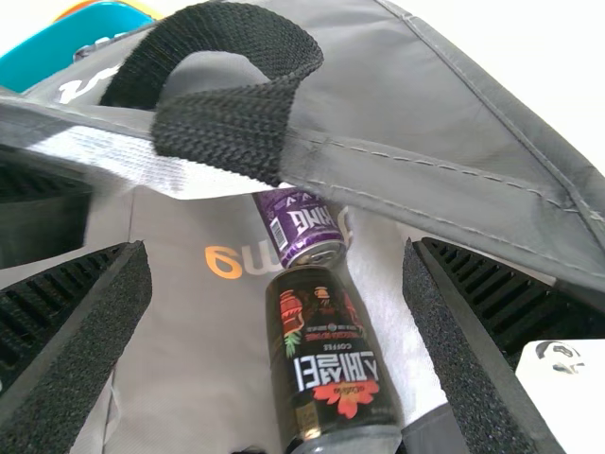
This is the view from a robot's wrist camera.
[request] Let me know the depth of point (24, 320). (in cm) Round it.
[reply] around 7 centimetres
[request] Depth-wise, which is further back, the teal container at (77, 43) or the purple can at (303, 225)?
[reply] the teal container
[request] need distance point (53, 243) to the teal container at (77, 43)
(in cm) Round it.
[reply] around 60 centimetres
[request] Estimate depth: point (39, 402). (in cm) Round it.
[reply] around 6 centimetres
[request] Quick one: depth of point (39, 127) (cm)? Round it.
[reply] around 10 centimetres
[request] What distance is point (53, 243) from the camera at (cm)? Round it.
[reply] around 10 centimetres
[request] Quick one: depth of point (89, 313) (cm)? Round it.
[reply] around 8 centimetres
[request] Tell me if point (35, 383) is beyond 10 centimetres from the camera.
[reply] no
